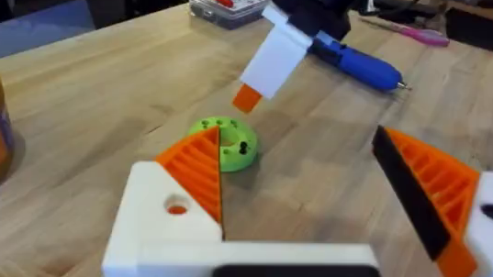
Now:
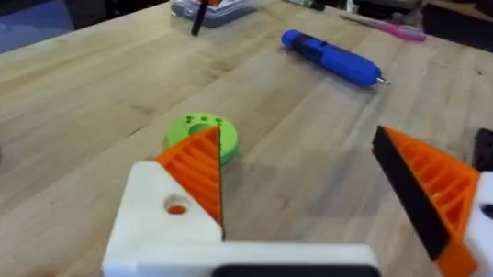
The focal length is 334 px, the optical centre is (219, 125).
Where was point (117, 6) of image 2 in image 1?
[136, 7]
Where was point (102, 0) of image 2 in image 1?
[122, 0]
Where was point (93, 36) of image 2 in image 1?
[114, 35]
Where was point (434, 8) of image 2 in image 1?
[459, 13]
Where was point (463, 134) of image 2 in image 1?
[487, 142]
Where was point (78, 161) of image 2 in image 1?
[98, 157]
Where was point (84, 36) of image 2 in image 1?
[106, 35]
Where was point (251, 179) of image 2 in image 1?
[267, 180]
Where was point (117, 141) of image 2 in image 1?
[135, 138]
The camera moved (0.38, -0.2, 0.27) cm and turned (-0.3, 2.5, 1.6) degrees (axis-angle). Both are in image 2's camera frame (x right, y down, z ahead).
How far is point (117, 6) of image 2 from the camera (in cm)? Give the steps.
Match in image 1: (136, 7)
Lens distortion: small
Without the rotation = (136, 7) rotated by (0.3, -2.5, -1.6) degrees = (117, 6)
Parallax in x = 117 - 117 = 0 px, too small to triangulate
Depth by eye: about 281.5 cm
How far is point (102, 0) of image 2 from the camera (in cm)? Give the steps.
Match in image 1: (122, 0)
Lens distortion: small
Without the rotation = (122, 0) rotated by (0.3, -2.5, -1.6) degrees = (102, -1)
Parallax in y = -1 - 0 = -1 px, too small to triangulate
Depth by eye: about 315.1 cm
